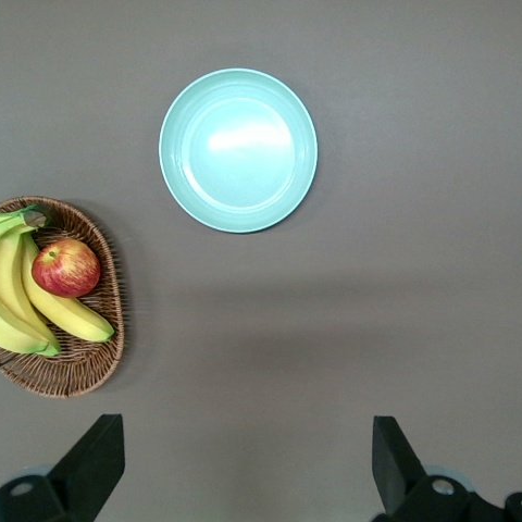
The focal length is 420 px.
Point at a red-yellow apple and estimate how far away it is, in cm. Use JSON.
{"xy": [66, 269], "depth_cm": 51.7}
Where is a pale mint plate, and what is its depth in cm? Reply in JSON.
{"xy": [237, 136], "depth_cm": 53.7}
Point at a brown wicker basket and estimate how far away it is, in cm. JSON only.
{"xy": [83, 364], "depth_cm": 60.1}
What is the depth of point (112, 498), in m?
0.650
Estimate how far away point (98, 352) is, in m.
0.595
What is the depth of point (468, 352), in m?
0.572
